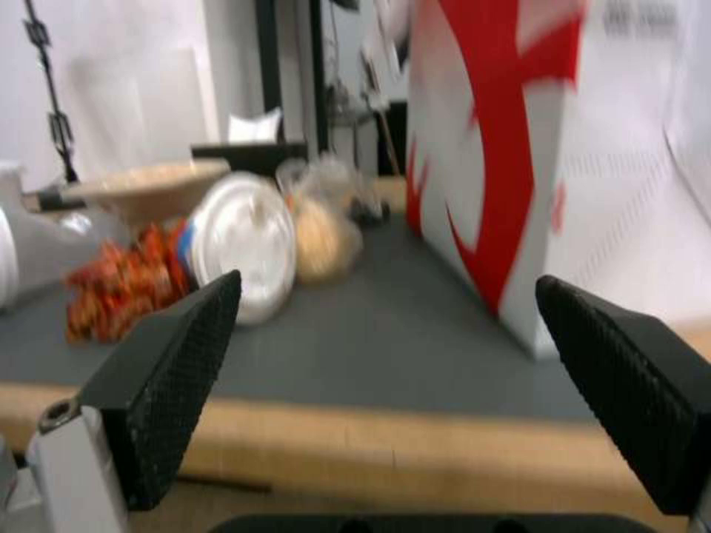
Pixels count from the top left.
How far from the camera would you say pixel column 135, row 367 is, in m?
0.078 metres

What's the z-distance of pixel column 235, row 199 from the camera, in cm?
28.4 centimetres

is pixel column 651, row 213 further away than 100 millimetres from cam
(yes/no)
yes

